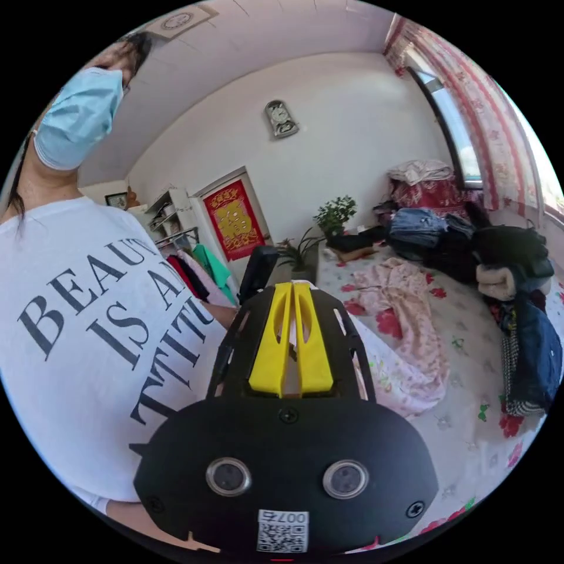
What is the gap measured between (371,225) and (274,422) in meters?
2.130

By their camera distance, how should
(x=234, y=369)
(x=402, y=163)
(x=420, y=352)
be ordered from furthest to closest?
(x=402, y=163)
(x=420, y=352)
(x=234, y=369)

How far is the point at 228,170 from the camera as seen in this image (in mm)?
1751

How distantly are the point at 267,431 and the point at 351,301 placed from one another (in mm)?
792

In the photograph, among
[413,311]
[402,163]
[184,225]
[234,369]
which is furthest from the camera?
[184,225]

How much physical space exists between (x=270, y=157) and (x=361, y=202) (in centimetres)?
121.0

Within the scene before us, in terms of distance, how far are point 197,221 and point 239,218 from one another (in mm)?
653

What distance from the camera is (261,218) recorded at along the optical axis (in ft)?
7.161

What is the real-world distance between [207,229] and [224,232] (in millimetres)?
288

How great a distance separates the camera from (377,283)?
2.667ft

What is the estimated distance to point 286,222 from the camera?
6.461 feet

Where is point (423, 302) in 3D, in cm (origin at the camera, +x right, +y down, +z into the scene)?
(62.7, 6.7, 57.0)

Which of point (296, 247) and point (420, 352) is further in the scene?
point (296, 247)

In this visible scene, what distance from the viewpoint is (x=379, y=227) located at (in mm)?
1456

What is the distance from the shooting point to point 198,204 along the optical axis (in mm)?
2120

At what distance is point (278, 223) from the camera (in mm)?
2000

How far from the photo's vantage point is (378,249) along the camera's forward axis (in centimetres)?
120.2

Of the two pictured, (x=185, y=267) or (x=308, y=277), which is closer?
(x=185, y=267)

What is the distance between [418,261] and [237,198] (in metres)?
2.235

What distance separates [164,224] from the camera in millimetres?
1957

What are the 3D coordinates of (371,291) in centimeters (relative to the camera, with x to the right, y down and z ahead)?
(44.9, 2.0, 76.2)

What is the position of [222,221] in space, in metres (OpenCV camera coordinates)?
(-0.924, -1.002, 2.294)
